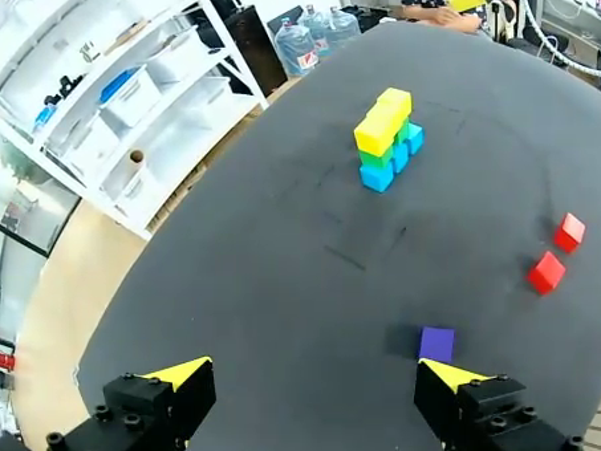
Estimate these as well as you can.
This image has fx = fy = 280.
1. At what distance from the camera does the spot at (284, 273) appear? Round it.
The spot at (284, 273) sits about 33 centimetres away.
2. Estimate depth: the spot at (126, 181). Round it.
Estimated at 134 centimetres.
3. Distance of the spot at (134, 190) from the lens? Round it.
It's 133 centimetres away.
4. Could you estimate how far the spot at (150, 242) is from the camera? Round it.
Maybe 44 centimetres.
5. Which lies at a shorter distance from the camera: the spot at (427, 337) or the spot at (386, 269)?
That's the spot at (427, 337).
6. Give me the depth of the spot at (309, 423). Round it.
Roughly 23 centimetres.
